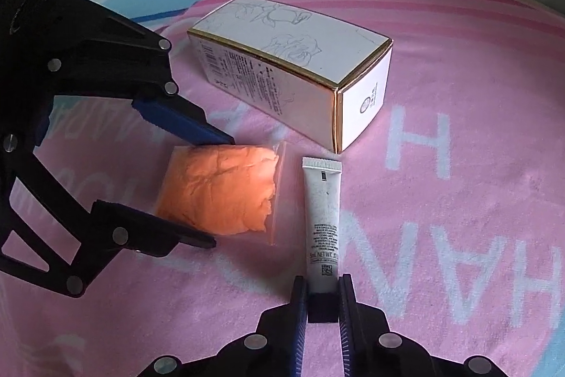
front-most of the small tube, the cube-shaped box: The cube-shaped box.
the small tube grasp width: 14 mm.
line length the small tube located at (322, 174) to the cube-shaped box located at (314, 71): 51 mm.
